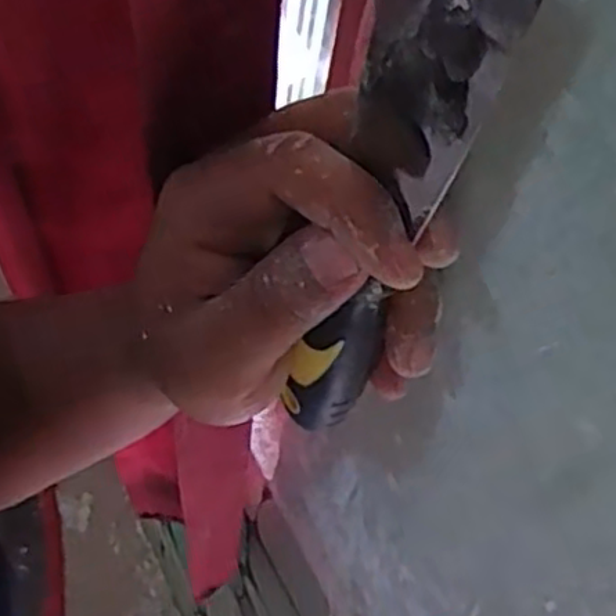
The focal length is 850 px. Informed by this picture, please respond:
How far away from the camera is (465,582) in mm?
334

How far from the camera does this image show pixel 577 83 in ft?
0.554

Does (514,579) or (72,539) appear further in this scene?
(72,539)

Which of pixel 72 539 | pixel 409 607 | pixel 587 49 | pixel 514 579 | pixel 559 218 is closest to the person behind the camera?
pixel 587 49

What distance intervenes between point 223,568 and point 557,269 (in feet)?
1.740

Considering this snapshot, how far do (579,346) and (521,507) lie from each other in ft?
0.262

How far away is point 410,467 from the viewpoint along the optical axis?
12.99 inches

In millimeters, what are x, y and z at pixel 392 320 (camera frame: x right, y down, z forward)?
(24, 3, 249)

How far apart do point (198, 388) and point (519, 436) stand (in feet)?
0.302

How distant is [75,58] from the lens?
0.808 feet

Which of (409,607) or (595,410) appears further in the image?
(409,607)

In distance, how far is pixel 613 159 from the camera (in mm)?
171

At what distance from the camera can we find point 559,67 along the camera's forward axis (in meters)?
0.171

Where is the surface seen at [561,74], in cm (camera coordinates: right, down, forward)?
(5.2, -4.8, 17.2)

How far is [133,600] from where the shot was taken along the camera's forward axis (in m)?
1.456

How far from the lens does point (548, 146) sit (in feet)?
0.610

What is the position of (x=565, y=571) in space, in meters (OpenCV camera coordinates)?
(0.074, 0.074, 0.262)

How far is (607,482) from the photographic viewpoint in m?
0.224

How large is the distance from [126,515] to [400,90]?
1402 millimetres

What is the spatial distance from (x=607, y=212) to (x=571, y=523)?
0.343 feet

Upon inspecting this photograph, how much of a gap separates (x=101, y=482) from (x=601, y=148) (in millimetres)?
1428

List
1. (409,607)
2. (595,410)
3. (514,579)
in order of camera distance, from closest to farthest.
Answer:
(595,410)
(514,579)
(409,607)

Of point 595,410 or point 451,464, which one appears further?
point 451,464
